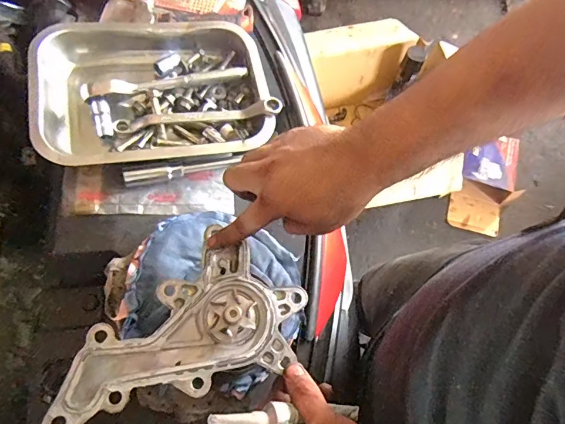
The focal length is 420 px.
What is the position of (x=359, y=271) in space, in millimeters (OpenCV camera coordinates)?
(254, 196, 1402)

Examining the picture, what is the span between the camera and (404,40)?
137.9 centimetres

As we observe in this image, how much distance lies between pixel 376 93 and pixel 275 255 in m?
1.23

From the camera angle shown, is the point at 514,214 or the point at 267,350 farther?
the point at 514,214

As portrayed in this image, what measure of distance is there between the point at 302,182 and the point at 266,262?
0.15m

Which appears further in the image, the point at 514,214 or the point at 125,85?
the point at 514,214

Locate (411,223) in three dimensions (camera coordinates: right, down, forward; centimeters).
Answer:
(43.6, 3.9, 142.8)

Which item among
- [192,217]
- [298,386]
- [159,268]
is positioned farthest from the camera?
[192,217]

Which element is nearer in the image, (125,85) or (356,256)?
(125,85)

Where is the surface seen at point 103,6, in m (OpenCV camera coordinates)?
(-0.246, -0.281, 0.578)

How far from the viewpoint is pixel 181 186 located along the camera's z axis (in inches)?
18.95

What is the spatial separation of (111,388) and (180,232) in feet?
0.51

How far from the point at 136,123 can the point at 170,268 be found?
0.18m

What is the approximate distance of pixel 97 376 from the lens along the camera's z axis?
33.8cm

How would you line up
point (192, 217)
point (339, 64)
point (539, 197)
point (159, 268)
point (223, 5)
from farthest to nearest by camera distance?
point (539, 197) > point (339, 64) > point (223, 5) > point (192, 217) > point (159, 268)

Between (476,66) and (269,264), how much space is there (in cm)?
26.6

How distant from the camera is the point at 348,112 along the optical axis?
60.37 inches

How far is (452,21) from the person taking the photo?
1.80m

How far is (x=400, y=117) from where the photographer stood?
30.4 cm

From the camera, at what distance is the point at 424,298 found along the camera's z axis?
35.3cm

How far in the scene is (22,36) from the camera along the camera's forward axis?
0.60 meters

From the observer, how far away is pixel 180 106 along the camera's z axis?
51.3 cm

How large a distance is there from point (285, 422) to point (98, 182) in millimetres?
312
